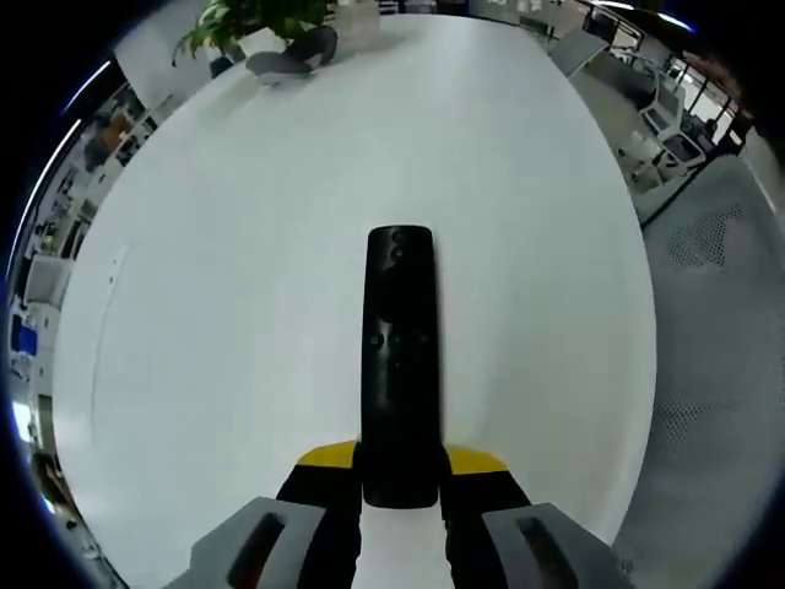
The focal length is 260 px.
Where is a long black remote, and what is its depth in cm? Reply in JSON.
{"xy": [399, 356], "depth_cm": 11.5}
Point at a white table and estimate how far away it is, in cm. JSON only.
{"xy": [221, 282], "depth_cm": 15.6}
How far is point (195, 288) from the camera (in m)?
0.156
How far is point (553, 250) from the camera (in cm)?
15.2
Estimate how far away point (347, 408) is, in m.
0.130
